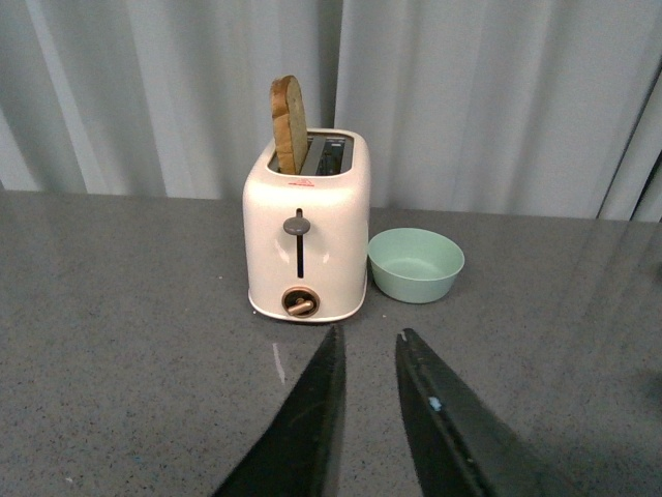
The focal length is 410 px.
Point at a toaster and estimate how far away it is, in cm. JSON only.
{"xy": [306, 217], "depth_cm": 37.8}
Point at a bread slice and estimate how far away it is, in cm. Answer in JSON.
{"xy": [291, 132], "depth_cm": 43.1}
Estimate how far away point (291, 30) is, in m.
0.570
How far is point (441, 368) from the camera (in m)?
0.080
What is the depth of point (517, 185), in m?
0.699
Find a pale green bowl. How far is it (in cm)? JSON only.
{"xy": [417, 264], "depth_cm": 57.0}
